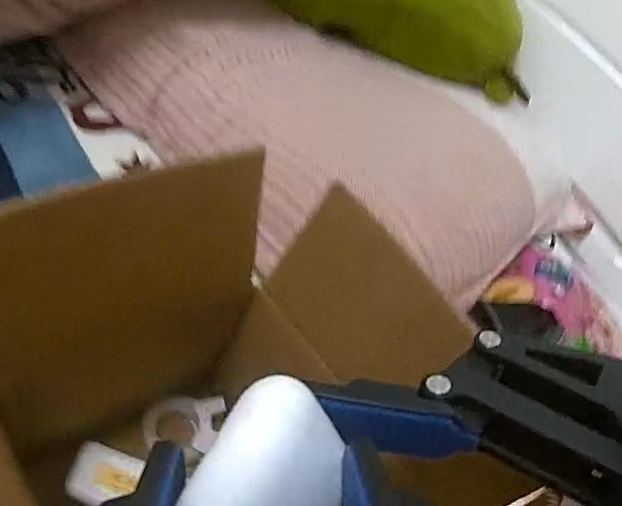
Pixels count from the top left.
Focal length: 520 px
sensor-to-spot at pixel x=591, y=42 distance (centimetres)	53.6
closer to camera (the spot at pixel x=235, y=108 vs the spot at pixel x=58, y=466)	spot at pixel x=58, y=466
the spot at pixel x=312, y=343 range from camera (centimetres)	23.1
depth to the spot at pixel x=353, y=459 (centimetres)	9.7
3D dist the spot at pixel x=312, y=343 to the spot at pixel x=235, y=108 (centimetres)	25.1
